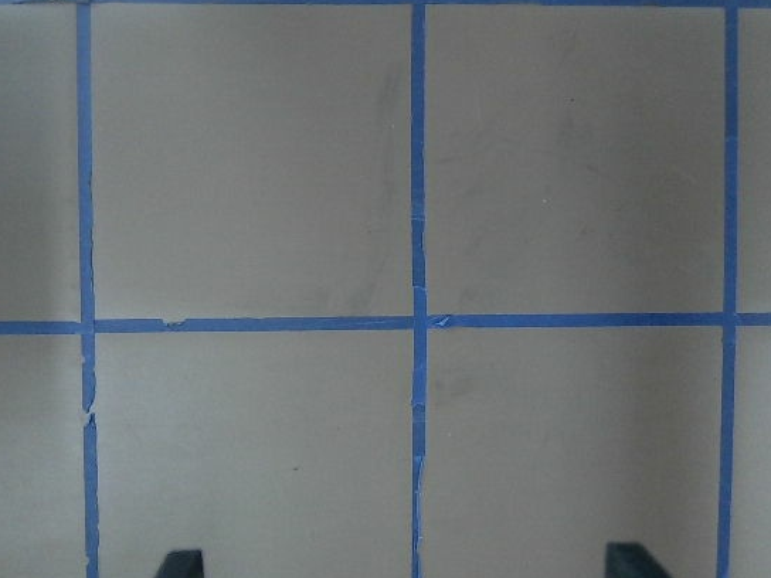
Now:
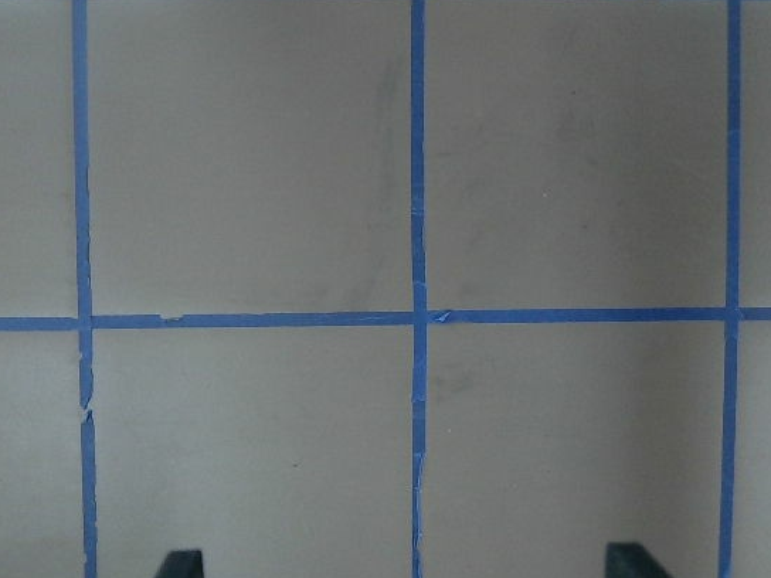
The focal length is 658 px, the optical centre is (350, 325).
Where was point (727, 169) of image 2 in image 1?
[725, 175]
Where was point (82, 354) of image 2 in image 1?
[85, 358]
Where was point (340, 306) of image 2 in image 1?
[341, 311]
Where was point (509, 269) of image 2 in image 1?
[508, 274]
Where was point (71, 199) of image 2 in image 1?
[75, 204]
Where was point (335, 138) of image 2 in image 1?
[336, 144]
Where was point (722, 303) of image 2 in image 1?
[720, 309]
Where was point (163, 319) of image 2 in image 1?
[165, 323]
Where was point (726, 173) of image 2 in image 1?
[724, 179]
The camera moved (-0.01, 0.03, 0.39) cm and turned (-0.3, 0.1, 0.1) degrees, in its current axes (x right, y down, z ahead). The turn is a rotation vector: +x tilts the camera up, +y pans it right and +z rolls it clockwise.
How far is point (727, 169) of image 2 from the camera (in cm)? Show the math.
Same point in image 1: (725, 175)
Lens distortion: small
Without the rotation = (725, 175) rotated by (0.3, -0.1, -0.1) degrees = (724, 171)
Disparity in x = 724 - 727 = -3 px, too small to triangulate
Depth: about 49.2 cm
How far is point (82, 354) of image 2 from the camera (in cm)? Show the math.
Same point in image 1: (85, 358)
Lens distortion: small
Without the rotation = (85, 358) rotated by (0.3, -0.1, -0.1) degrees = (84, 355)
Disparity in x = 84 - 82 = 2 px, too small to triangulate
Depth: about 47.8 cm
